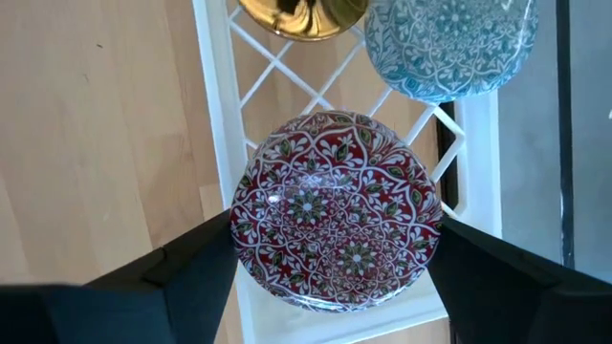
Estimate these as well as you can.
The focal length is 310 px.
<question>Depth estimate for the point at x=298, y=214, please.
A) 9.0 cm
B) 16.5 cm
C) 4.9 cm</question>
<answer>A</answer>
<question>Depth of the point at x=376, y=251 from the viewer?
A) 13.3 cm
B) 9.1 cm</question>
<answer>B</answer>
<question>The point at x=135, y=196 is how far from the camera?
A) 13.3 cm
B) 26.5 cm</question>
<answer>B</answer>
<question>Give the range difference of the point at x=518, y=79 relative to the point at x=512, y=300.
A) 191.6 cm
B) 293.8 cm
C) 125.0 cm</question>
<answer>C</answer>
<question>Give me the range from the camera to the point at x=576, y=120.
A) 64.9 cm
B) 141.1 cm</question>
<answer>B</answer>
